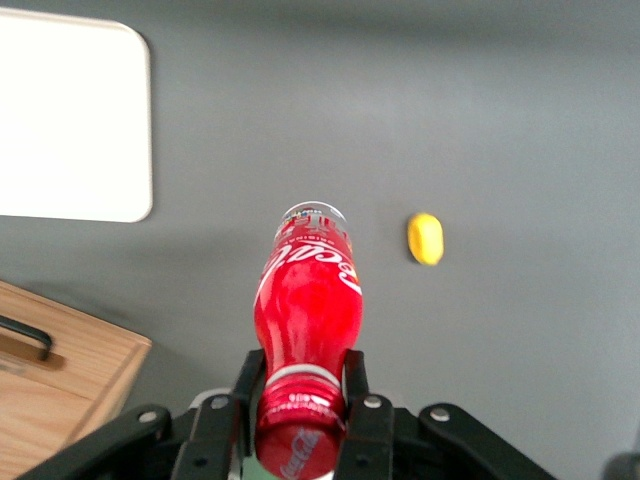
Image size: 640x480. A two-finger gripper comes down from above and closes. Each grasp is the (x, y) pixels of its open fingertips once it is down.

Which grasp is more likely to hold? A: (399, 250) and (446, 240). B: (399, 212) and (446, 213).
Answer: A

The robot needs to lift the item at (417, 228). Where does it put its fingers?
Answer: [[418, 264], [427, 211]]

